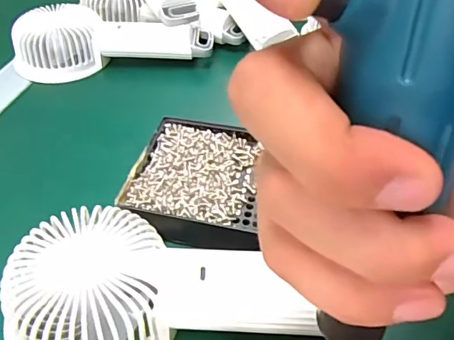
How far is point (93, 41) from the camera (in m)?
0.418
